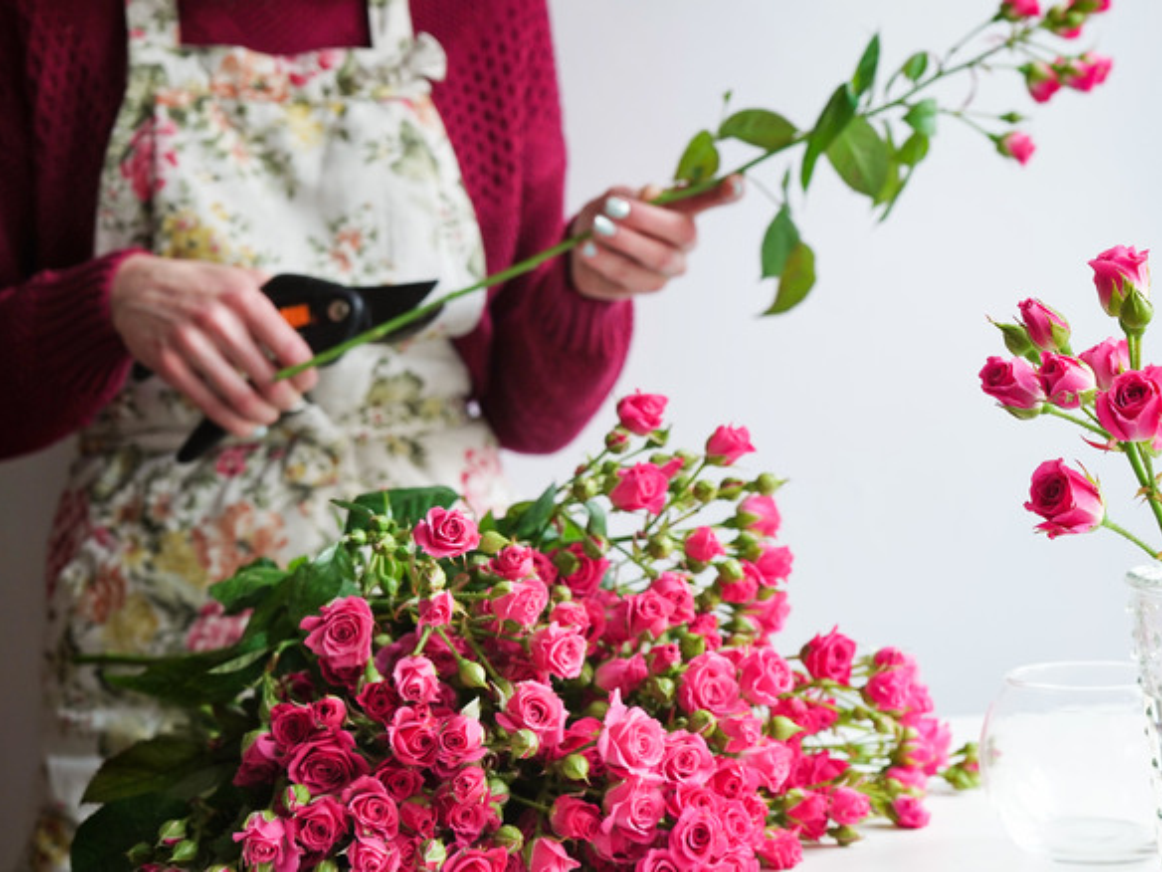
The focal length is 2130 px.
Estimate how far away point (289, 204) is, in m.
1.442
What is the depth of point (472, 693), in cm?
91.7
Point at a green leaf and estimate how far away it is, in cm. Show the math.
Pixel: (148, 769)
Opposite edges: (82, 797), (205, 749)
Apparent size = √((205 - 82)² + (797 - 749)²) = 132 px
True size ≈ 6.0 cm
Depth = focal length · true size / apparent size = 2130 · 6.0 / 132 = 96.8 cm
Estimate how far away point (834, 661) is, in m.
0.979
